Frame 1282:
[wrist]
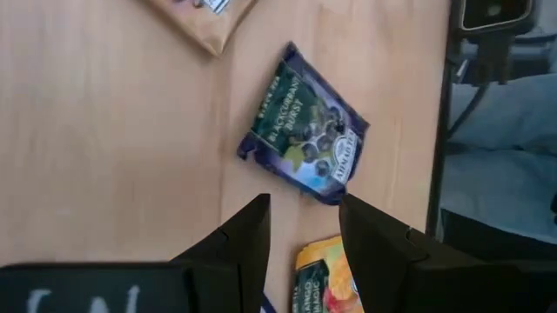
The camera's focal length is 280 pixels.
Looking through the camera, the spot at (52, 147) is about 3.6 inches away.
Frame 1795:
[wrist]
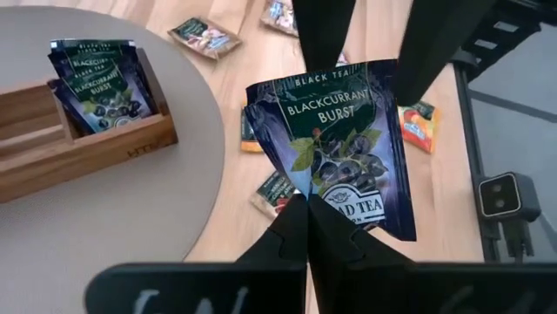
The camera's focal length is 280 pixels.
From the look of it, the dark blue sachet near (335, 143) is 4.2 inches from the camera.
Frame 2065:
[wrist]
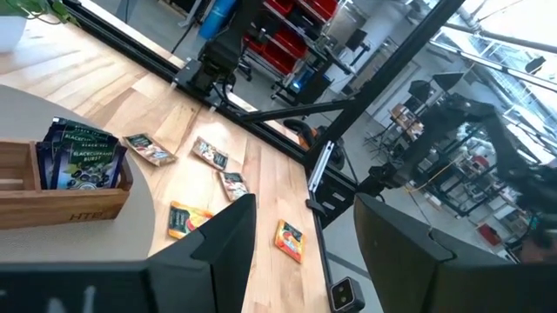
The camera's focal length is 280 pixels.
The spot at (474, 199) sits 197.8 inches from the camera.
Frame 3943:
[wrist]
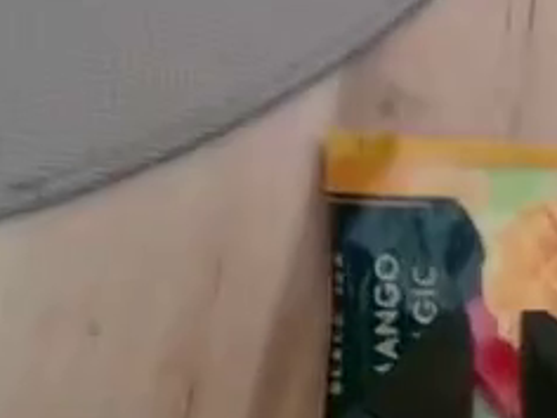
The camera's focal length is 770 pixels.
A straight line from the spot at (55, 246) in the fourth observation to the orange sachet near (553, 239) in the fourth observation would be 3.3 inches long.
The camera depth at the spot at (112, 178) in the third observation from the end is 10.6 inches.
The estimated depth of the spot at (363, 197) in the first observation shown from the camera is 7.5 inches.
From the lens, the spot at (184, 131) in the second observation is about 12.0 inches away.
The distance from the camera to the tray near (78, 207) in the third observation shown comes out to 11.7 inches.
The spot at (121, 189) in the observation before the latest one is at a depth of 12.7 inches.
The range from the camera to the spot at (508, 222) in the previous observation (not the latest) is 185.0 inches.
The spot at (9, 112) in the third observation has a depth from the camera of 14.2 inches.
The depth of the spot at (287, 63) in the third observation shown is 163.0 inches.
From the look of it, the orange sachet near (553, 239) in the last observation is 5.2 inches from the camera.
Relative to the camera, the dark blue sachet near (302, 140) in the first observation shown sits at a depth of 5.6 inches.
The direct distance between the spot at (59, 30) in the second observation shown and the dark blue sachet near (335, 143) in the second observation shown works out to 15.2 inches.
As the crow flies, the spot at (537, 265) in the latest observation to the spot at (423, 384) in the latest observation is 2.4 inches.
